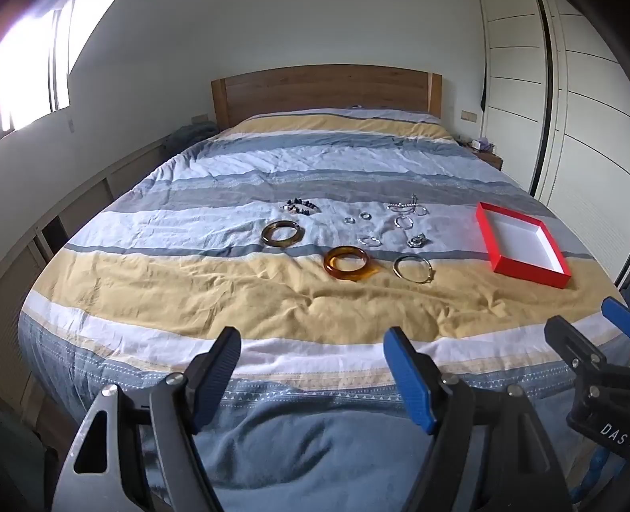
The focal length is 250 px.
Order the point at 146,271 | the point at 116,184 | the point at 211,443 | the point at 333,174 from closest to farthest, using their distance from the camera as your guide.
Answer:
the point at 211,443 → the point at 146,271 → the point at 333,174 → the point at 116,184

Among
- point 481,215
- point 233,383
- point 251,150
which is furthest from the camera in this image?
point 251,150

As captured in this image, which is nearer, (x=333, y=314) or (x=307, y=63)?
(x=333, y=314)

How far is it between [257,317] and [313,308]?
0.07 metres

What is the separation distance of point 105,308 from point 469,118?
256.3 centimetres

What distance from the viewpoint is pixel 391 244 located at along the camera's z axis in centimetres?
43.3

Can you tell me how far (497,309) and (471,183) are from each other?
582 mm

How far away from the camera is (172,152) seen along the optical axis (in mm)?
1629

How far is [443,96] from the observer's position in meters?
1.54

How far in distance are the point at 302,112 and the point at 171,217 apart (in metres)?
1.27

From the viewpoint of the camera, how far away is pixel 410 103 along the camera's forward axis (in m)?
1.57

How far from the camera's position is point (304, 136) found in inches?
47.74

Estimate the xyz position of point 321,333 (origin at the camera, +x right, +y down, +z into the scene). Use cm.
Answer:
(0.8, 9.6, 29.3)

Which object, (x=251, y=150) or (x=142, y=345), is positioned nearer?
(x=142, y=345)

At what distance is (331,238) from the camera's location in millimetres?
442

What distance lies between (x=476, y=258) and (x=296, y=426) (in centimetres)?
40.8

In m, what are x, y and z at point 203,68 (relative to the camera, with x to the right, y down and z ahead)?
(-0.916, -1.577, 1.438)

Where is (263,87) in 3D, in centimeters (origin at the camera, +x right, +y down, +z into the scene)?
(-40.1, -133.2, 157.1)

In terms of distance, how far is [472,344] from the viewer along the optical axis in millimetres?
248

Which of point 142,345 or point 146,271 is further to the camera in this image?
point 146,271

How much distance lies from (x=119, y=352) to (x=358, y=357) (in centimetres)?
33.8

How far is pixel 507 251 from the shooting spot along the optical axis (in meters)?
0.40

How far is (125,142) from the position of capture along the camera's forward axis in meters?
1.20
